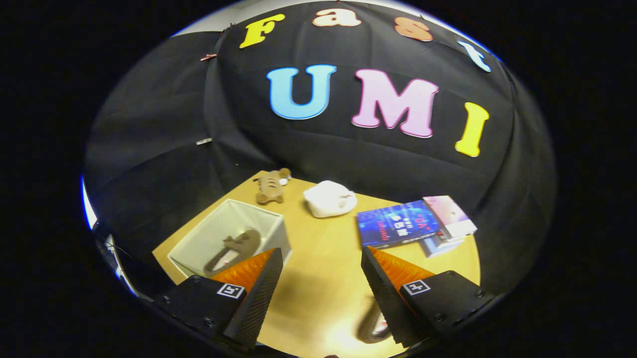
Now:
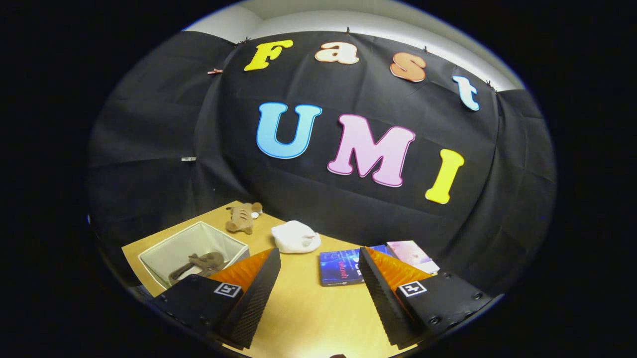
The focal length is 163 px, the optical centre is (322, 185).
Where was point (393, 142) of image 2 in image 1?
[417, 94]
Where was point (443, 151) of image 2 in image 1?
[467, 104]
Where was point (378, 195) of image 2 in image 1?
[409, 147]
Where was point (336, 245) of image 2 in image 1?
[373, 203]
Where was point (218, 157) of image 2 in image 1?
[235, 132]
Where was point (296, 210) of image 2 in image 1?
[326, 169]
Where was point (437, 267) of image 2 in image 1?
[473, 227]
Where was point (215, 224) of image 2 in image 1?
[245, 199]
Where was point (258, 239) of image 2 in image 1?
[291, 206]
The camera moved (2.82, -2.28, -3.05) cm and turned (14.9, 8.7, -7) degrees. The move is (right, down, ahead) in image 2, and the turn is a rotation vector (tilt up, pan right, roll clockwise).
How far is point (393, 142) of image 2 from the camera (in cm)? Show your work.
Same point in image 1: (417, 94)
Lens distortion: too large to triangulate
Depth ≈ 66.6 cm
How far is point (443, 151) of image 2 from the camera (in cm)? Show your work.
Same point in image 1: (467, 104)
Lens distortion: too large to triangulate
Depth ≈ 61.4 cm
